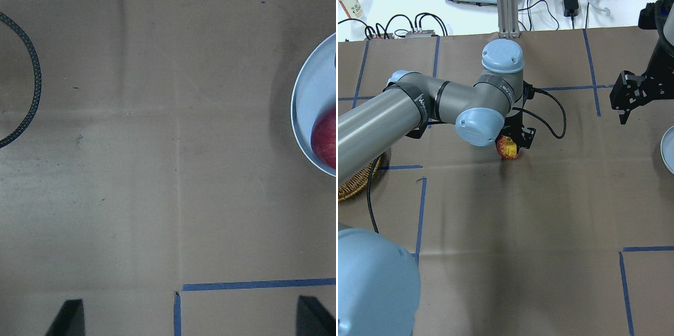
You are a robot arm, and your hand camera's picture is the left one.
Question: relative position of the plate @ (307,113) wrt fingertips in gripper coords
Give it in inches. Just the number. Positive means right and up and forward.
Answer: [6.4, 4.4, 10.9]

